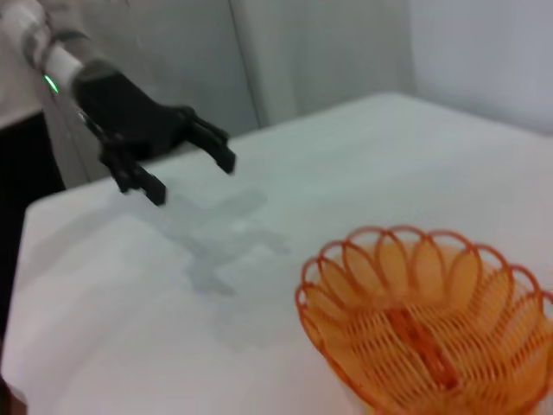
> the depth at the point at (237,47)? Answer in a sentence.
The range from the camera to the point at (237,47) is 6.5 ft.
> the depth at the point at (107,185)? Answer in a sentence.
The range from the camera to the point at (107,185) is 2.5 ft.
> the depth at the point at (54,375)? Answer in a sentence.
The range from the camera to the point at (54,375) is 1.3 ft.
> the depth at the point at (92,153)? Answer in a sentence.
The range from the camera to the point at (92,153) is 6.5 ft.
